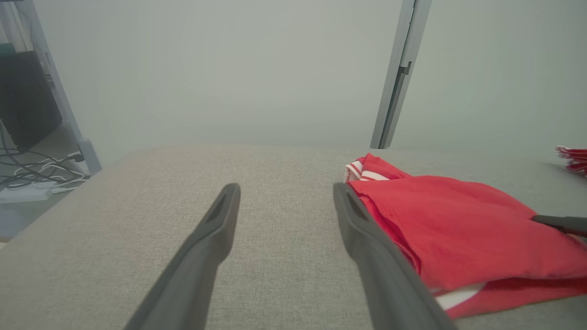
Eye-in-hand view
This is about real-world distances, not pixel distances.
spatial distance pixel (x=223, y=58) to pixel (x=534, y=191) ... 68.5 centimetres
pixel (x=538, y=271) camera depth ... 17.1 centimetres
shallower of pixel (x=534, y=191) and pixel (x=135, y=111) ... pixel (x=534, y=191)
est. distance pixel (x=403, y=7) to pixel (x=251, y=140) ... 52.9 centimetres
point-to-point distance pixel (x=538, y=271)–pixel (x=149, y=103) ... 82.0 centimetres
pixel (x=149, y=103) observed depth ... 66.6 centimetres
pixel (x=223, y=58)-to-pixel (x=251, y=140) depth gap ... 10.9 centimetres
